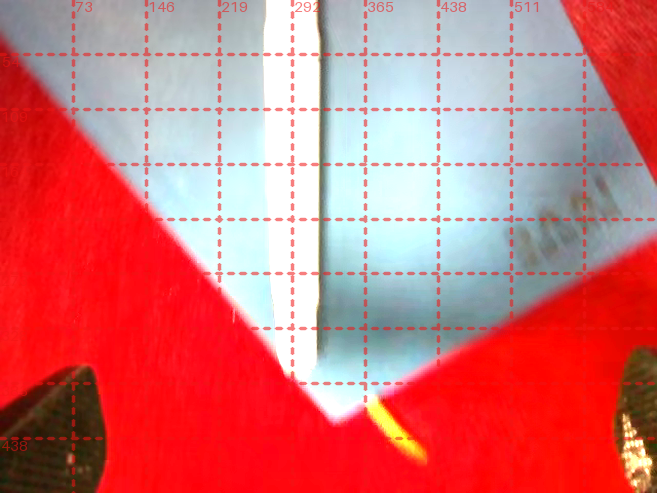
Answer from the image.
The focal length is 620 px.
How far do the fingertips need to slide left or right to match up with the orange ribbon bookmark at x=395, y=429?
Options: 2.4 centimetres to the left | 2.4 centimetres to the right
2.4 centimetres to the right
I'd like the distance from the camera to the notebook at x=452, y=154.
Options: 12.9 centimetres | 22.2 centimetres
22.2 centimetres
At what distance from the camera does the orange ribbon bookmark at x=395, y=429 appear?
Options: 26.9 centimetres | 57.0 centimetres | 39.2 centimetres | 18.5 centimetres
26.9 centimetres
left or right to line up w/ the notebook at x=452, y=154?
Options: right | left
right
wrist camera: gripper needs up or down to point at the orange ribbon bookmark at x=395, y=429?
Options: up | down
down
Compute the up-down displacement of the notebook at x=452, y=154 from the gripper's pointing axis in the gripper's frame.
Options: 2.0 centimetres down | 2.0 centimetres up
2.0 centimetres up
